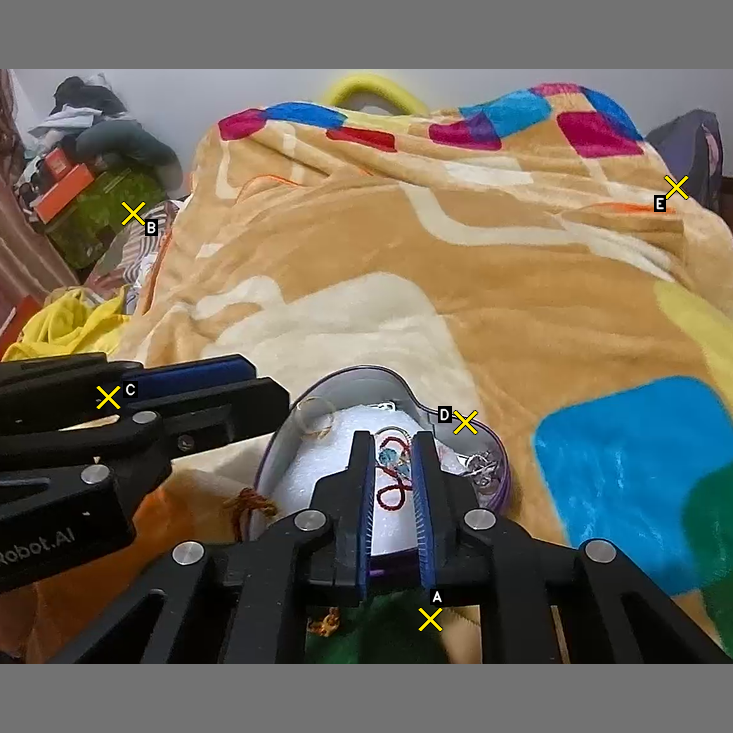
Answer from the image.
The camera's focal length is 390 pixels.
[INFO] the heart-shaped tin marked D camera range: 0.149 meters
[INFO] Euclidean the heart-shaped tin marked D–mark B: 1.743 meters
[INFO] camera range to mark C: 0.114 meters
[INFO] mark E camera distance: 0.344 meters
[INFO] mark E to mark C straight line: 0.585 meters
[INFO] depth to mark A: 0.120 meters
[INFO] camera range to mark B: 1.375 meters
